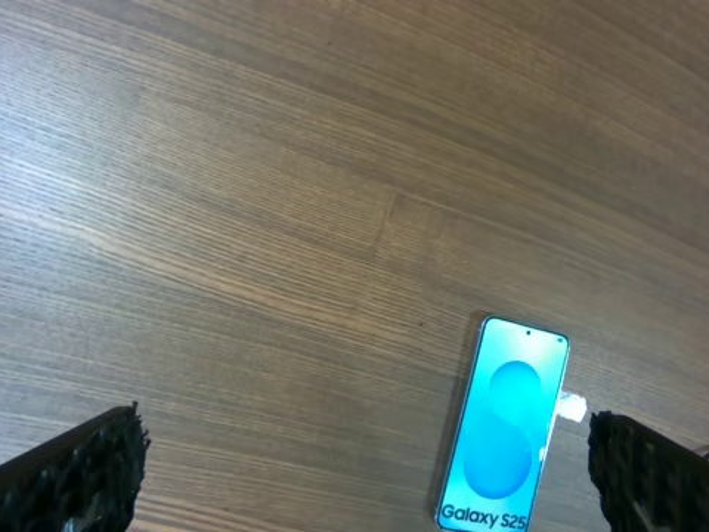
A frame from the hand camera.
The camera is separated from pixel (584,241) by 35.1 cm.
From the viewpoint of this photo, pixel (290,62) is 30.7 cm away.
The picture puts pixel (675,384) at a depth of 36.5 cm.
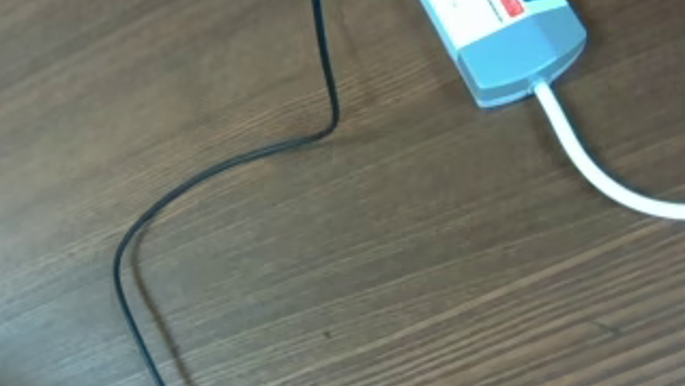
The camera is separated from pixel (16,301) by 42.6 cm.
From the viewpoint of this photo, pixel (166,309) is 40.5 cm away.
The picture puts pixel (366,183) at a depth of 40.7 cm.
